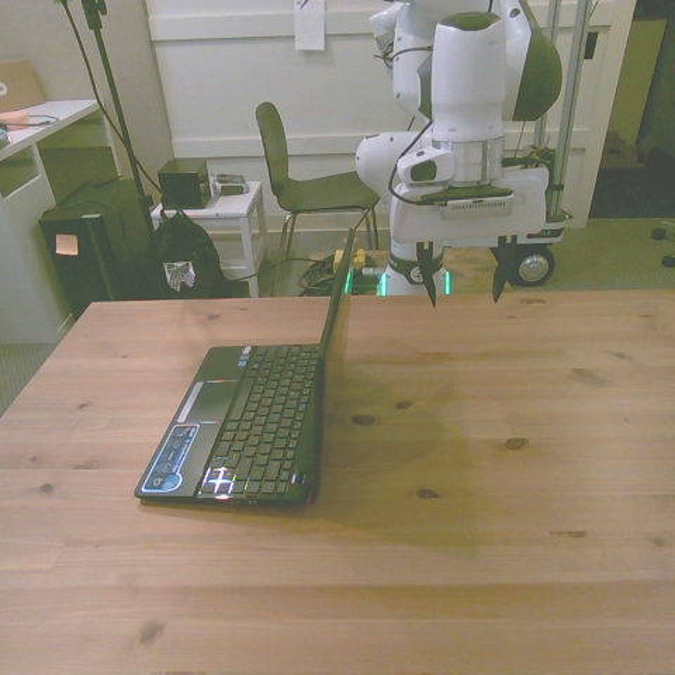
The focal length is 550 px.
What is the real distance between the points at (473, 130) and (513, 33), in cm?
20.4
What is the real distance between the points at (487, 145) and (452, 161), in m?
0.042
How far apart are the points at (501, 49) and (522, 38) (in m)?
0.126
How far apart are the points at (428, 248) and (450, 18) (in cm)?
26.2
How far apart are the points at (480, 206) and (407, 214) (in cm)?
9.2
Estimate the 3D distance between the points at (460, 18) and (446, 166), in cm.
15.3
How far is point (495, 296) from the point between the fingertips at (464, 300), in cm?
4.2
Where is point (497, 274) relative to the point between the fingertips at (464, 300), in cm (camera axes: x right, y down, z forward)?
3.7, -3.2, -3.1
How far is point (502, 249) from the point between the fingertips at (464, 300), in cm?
8.8
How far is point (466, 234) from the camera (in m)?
0.712
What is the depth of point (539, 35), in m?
0.691
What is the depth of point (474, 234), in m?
0.712
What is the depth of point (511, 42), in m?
0.685
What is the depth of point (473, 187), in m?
0.678
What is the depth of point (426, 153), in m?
0.681
